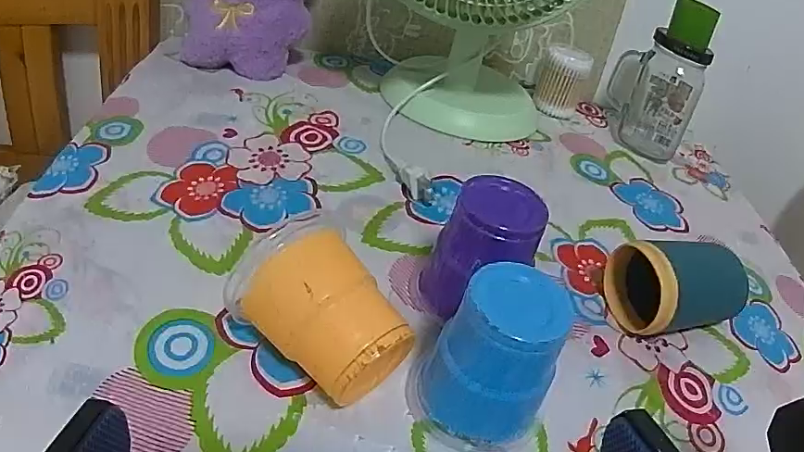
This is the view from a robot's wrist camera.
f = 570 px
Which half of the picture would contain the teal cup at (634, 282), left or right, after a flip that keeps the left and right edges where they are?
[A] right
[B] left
A
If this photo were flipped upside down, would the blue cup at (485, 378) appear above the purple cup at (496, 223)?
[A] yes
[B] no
A
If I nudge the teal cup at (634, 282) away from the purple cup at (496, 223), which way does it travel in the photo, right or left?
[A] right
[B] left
A
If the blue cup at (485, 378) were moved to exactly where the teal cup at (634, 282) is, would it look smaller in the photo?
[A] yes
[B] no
A
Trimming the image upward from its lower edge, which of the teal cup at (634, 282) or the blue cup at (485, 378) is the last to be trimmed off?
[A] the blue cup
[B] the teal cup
B
